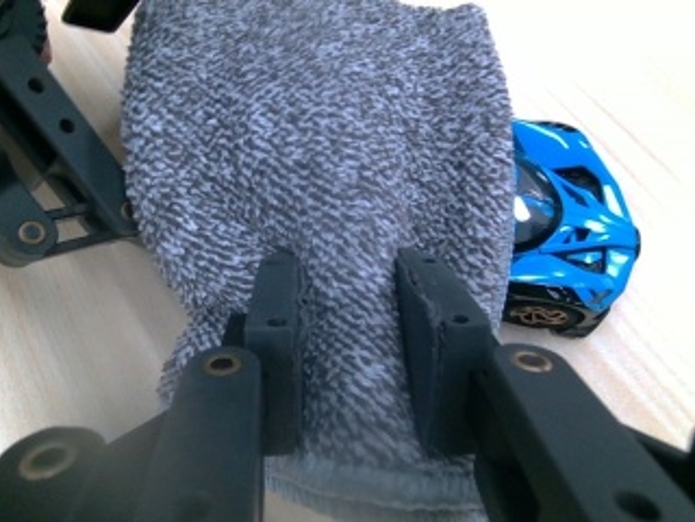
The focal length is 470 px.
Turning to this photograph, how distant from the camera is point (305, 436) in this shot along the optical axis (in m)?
0.083

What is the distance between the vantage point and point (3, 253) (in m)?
0.097

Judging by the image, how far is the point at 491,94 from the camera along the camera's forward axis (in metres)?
0.119

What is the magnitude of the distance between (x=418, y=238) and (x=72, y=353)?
112mm

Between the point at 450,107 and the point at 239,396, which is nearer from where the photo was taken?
the point at 239,396

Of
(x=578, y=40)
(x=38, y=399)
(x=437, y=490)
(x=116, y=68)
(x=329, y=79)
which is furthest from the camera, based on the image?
(x=578, y=40)

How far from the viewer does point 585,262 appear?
0.153 metres

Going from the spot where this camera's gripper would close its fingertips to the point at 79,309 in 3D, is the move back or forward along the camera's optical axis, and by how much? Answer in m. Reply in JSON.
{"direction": "forward", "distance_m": 0.033}

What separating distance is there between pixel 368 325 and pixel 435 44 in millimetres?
79

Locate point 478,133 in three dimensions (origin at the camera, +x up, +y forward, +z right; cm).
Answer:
(3.0, 11.3, 3.0)

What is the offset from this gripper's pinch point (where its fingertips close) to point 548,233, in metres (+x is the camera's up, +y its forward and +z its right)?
(0.015, 0.040, 0.063)

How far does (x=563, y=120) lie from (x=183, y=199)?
0.169m

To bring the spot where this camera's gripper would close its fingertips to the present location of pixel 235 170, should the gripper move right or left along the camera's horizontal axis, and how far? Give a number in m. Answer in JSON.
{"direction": "left", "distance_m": 0.022}

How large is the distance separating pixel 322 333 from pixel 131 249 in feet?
0.320

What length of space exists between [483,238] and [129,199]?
7.6 cm

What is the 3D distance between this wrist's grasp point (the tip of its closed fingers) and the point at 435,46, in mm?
67

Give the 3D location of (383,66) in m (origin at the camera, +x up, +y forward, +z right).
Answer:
(0.048, 0.116, 0.008)

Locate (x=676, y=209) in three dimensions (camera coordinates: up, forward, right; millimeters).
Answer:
(20, 191, 125)

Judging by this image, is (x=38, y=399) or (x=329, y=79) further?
(x=38, y=399)

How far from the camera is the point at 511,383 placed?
65mm

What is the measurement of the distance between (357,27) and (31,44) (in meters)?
0.078

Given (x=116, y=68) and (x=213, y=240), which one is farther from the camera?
(x=116, y=68)

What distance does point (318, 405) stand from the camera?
8.4 centimetres

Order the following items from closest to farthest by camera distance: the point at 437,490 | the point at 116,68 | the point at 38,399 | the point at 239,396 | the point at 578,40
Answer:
1. the point at 239,396
2. the point at 437,490
3. the point at 38,399
4. the point at 116,68
5. the point at 578,40

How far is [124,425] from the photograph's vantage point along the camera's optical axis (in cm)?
13.5

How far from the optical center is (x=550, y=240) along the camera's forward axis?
152 mm

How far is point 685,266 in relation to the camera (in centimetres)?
18.2
